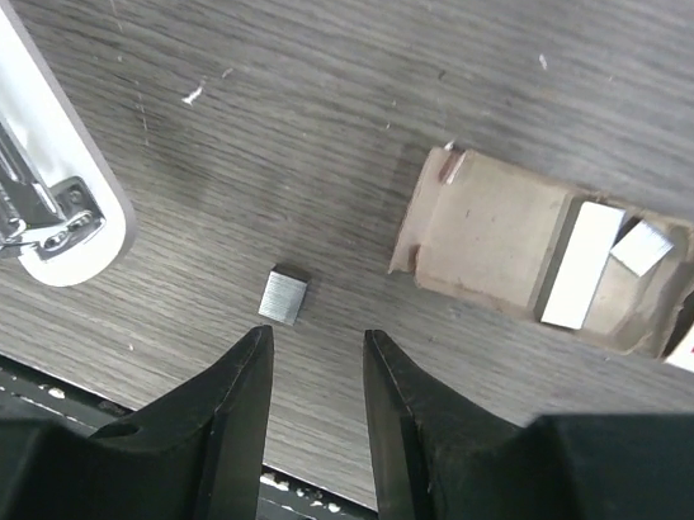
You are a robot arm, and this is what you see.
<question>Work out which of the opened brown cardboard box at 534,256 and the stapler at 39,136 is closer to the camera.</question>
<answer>Pretty sure it's the stapler.</answer>
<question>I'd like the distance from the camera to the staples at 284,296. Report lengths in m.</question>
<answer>The camera is 0.157 metres from the staples at 284,296.</answer>
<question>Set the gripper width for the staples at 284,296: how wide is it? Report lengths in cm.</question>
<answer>About 1.2 centimetres.</answer>
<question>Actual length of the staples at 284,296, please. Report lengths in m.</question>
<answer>around 0.018 metres</answer>
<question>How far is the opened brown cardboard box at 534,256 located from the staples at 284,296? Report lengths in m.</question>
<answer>Estimated: 0.077 metres.</answer>
